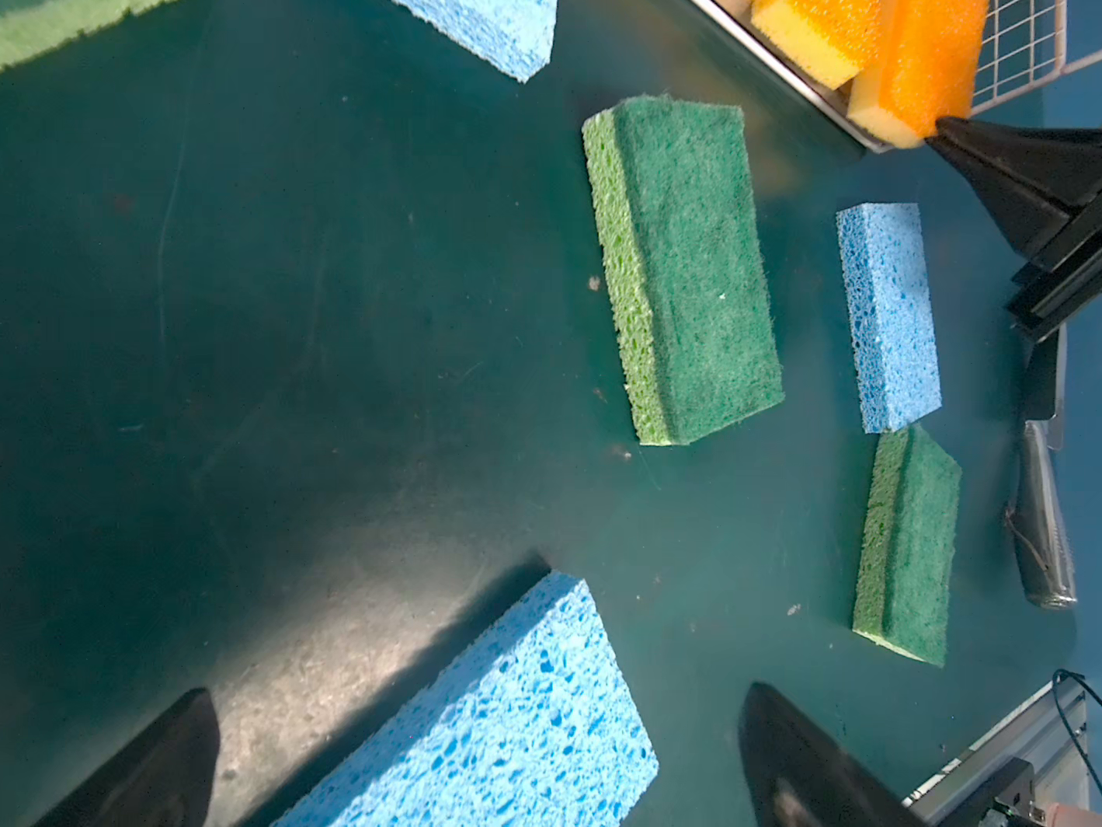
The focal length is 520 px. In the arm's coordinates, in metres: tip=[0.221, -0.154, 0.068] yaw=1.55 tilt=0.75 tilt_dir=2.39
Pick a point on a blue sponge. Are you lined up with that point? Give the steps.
Blue sponge: at (516, 744)
Going straight down, the gripper lands at: (368, 599)
Error right in the image: about 0.039 m
Error up in the image: about -0.040 m
Image right, in the arm's axes = (cos(yaw), sin(yaw)) = (cos(1.55), sin(1.55)) = (0.021, 1.000)
Image up, in the arm's axes = (-sin(yaw), cos(yaw)) = (-1.000, 0.021)
Move = error right * image right + error up * image up = 0.039 * (0.021, 1.000) + (-0.040) * (-1.000, 0.021) = (0.041, 0.038) m
Target = tip + move = (0.221, -0.154) + (0.041, 0.038) = (0.262, -0.116) m
Distance to move = sqrt(0.041^2 + 0.038^2) = 0.056 m
Lined up (within 0.02 m)? 0.056 >= 0.02, so no
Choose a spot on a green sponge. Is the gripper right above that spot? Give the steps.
Green sponge: at (666, 151)
Going straight down, the gripper lands at: (368, 599)
Error right in the image: about 0.097 m
Error up in the image: about 0.133 m
Image right, in the arm's axes = (cos(yaw), sin(yaw)) = (cos(1.55), sin(1.55)) = (0.021, 1.000)
Image up, in the arm's axes = (-sin(yaw), cos(yaw)) = (-1.000, 0.021)
Move = error right * image right + error up * image up = 0.097 * (0.021, 1.000) + 0.133 * (-1.000, 0.021) = (-0.131, 0.100) m
Target = tip + move = (0.221, -0.154) + (-0.131, 0.100) = (0.090, -0.054) m
Distance to move = sqrt((-0.131)^2 + 0.100^2) = 0.165 m
Lined up (within 0.02 m)? 0.165 >= 0.02, so no
